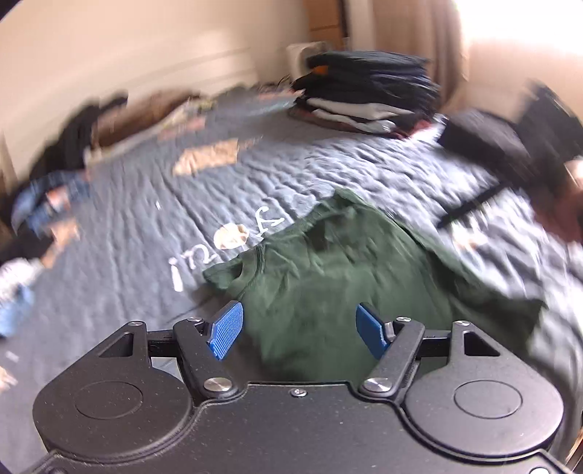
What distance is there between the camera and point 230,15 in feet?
4.325

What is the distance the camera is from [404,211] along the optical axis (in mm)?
387

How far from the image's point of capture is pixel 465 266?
28.5 cm

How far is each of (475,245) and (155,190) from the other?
2.214 ft

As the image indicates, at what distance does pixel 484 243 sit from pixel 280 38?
6.622 ft

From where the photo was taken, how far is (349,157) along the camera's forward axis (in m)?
0.552

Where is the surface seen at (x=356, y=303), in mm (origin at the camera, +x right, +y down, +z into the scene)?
(54, 57, 242)

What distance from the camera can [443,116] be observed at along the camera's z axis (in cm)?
71.4

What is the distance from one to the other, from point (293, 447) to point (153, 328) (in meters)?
0.311

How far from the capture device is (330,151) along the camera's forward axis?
1.915ft

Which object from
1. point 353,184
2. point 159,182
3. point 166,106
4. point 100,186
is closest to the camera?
point 353,184

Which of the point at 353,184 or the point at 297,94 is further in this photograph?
the point at 297,94

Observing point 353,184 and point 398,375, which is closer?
point 398,375

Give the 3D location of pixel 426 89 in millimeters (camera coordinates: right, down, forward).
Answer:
(348, -409, 590)

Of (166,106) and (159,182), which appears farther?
(166,106)

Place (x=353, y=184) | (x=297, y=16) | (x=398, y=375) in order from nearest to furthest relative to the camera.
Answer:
(x=398, y=375) → (x=353, y=184) → (x=297, y=16)

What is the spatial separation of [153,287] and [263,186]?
0.916ft

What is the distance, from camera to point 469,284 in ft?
0.774

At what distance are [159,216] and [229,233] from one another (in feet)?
0.620

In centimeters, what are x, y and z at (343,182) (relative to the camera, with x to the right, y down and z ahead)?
(8.2, -10.4, 47.6)

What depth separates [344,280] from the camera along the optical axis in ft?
0.878

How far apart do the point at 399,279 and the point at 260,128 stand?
0.734 m

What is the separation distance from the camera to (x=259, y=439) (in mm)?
43
